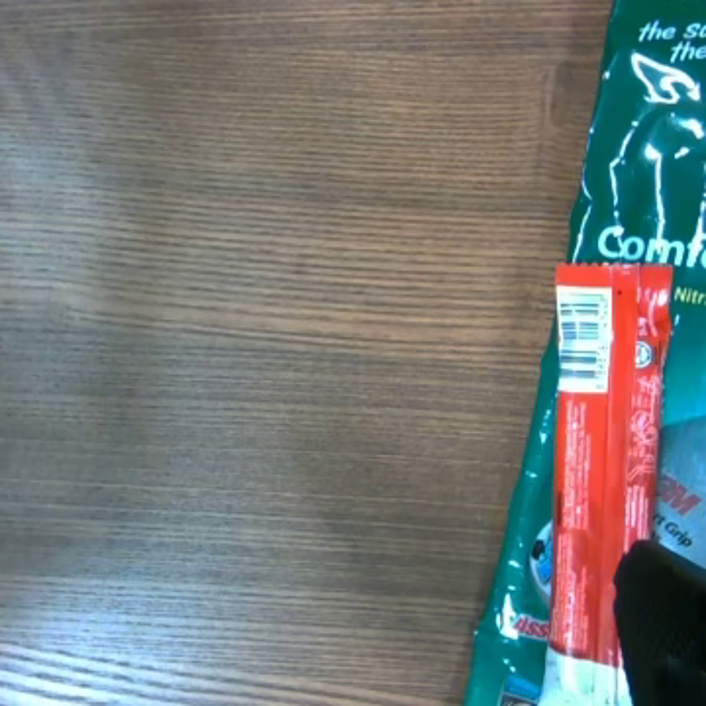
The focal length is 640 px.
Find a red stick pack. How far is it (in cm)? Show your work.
Location: (610, 295)
Opposite edges: (556, 483), (655, 486)
Span in pixels = √((655 − 556)² + (486 − 483)²) = 99 px
Physical span ≈ 2.8 cm
Depth = focal length × physical span / span in pixels = 640 × 2.8 / 99 = 18.1 cm
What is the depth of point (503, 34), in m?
0.21
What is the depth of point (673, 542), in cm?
19.4
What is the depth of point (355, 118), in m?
0.21
